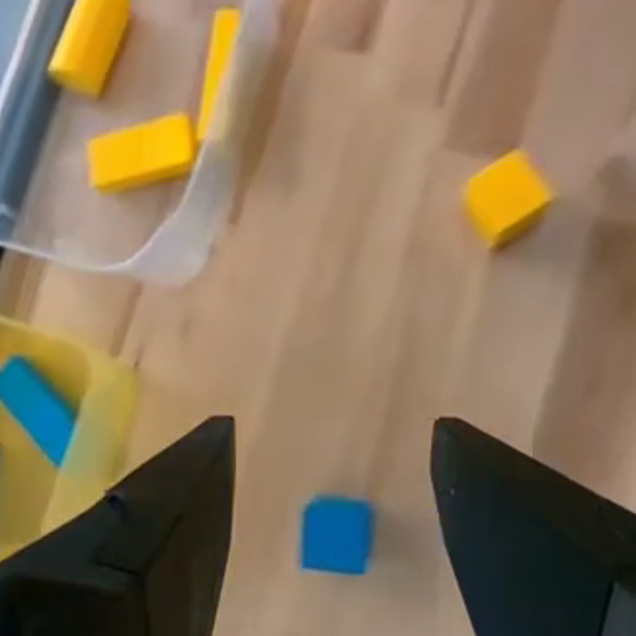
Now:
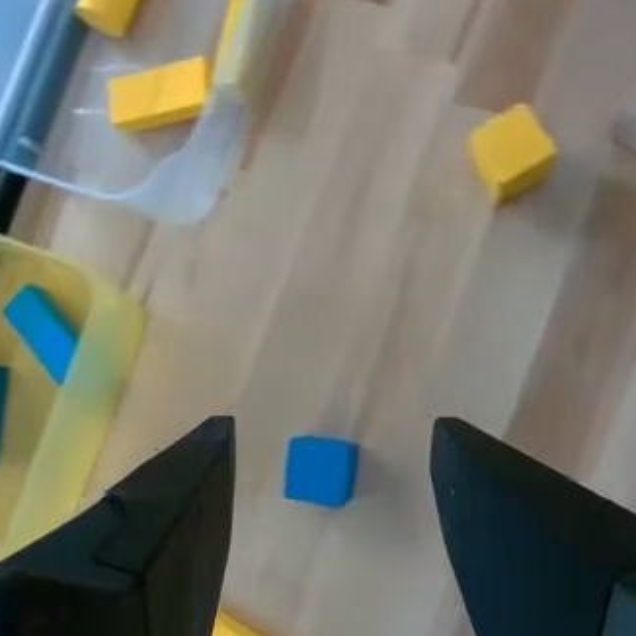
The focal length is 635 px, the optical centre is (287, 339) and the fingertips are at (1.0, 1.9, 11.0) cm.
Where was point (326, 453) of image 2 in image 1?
[341, 517]
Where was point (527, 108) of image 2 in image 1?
[521, 154]
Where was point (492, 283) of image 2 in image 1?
[495, 330]
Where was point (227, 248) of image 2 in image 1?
[221, 308]
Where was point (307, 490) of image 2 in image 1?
[324, 557]
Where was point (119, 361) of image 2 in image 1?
[115, 432]
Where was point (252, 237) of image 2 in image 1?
[246, 294]
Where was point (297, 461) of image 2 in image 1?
[312, 527]
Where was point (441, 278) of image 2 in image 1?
[443, 327]
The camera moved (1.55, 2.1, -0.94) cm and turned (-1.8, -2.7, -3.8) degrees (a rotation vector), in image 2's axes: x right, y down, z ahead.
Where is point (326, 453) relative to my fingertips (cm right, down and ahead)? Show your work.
In image 1: (341, 517)
Lens distortion: small
With the camera's turn undone = (341, 517) rotated by (1.8, 2.7, 3.8) degrees = (359, 501)
Shift in y = 501 - 453 = 48 px
Pixels from centre = 501 - 339 = 162 px
Depth = (focal length · move down - pixels from centre · move ahead) / shift = (635 · 2.1 - 162 · (-0.94)) / 48 = (1333.5 - (-152.28)) / 48 = 1485.78 / 48 = 31.0 cm
Right of the camera = (x - centre x) · depth / focal length = (326 - 287) · 31.0 / 635 = 1.9 cm
Down from the camera = (y - centre y) · depth / focal length = (453 - 339) · 31.0 / 635 = 5.6 cm
From the fingertips = (right, down, depth) - fingertips = (1.9, 5.6, 31.0) - (1.0, 1.9, 11.0) = (0.9, 3.7, 20.0) cm
Between the fingers? no
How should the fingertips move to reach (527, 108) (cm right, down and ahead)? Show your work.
In image 1: (521, 154)
Lens distortion: small
With the camera's turn undone = (521, 154) rotated by (1.8, 2.7, 3.8) degrees = (571, 146)
Shift in x = 571 - 527 = 44 px
Pixels from centre = 571 - 287 = 284 px
Depth = (focal length · move right - pixels from centre · move ahead) / shift = (635 · 1.55 - 284 · (-0.94)) / 44 = (984.25 - (-266.96)) / 44 = 1251.21 / 44 = 28.4 cm
Right of the camera ≈ 10.9 cm
Down from the camera ≈ -10.4 cm
From the fingertips = (right, down, depth) - fingertips = (10.9, -10.4, 28.4) - (1.0, 1.9, 11.0) = (9.9, -12.3, 17.4) cm
Between the fingers? no
